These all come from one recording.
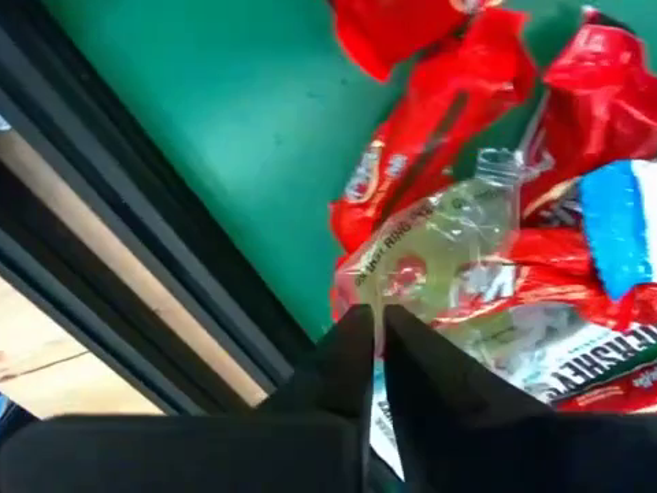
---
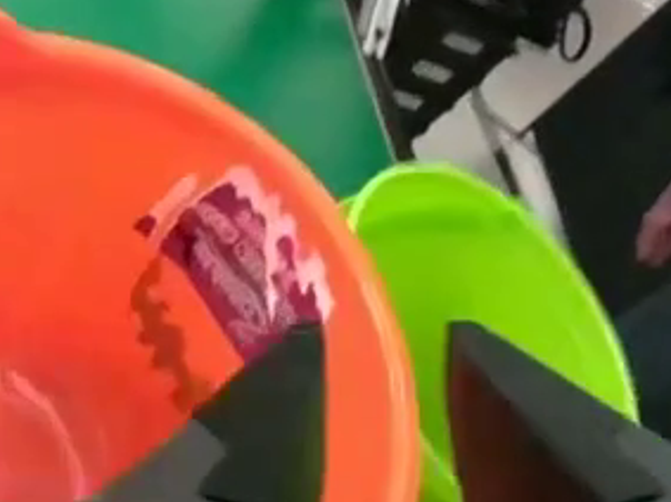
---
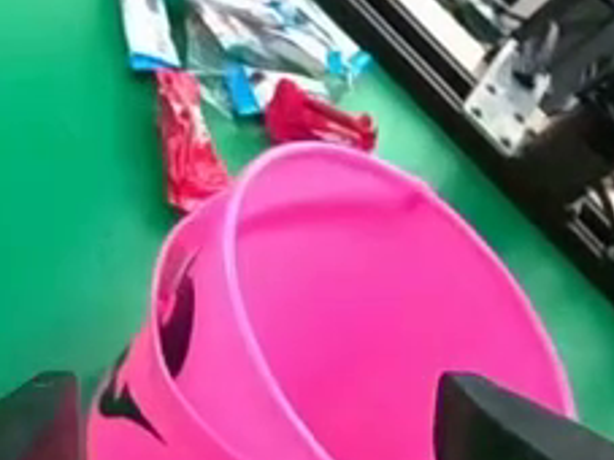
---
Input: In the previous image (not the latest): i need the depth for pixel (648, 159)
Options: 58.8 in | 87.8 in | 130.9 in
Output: 87.8 in
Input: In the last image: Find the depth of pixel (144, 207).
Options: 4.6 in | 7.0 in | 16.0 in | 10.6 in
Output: 16.0 in
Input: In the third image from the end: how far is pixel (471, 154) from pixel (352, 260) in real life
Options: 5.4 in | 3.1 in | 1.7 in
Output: 1.7 in
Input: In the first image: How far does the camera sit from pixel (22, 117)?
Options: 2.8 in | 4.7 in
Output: 4.7 in
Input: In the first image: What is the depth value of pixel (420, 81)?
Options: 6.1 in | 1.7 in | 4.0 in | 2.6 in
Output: 4.0 in
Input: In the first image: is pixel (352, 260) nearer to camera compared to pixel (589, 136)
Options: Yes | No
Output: No
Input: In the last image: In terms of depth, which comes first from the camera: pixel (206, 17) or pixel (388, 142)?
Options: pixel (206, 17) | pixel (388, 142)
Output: pixel (206, 17)
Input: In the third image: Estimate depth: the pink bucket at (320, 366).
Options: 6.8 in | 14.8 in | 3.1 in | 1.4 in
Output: 14.8 in
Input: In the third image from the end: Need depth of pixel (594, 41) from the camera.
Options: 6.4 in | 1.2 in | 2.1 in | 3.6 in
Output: 3.6 in
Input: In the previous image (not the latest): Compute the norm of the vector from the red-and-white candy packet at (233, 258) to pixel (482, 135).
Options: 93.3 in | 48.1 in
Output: 93.3 in
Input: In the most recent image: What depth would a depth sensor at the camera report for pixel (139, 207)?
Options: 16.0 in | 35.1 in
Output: 16.0 in
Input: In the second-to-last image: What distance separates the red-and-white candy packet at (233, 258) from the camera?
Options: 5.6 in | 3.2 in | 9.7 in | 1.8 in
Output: 9.7 in
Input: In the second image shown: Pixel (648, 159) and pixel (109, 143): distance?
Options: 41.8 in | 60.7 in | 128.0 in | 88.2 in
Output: 88.2 in
